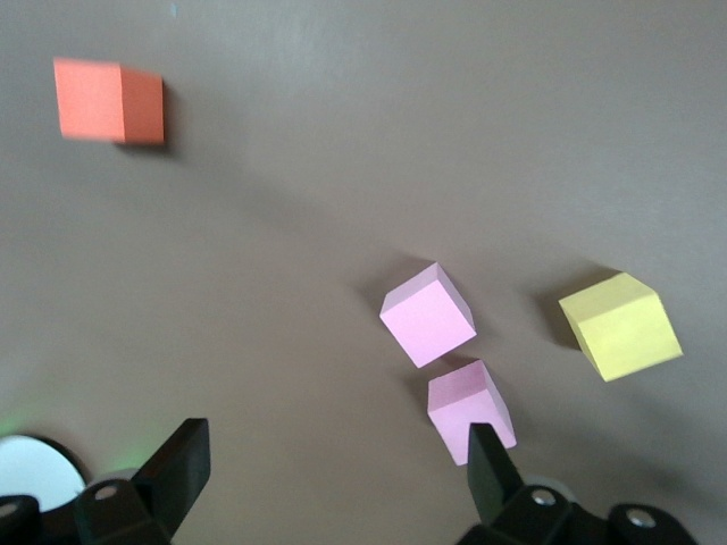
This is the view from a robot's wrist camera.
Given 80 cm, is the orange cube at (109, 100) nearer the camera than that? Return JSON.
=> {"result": true}
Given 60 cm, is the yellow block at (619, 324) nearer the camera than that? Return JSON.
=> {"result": true}
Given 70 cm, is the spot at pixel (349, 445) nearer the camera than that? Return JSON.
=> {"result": true}
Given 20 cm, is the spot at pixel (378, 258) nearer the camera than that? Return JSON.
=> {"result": false}
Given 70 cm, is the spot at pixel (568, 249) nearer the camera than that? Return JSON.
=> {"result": true}
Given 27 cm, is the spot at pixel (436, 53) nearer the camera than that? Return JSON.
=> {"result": false}
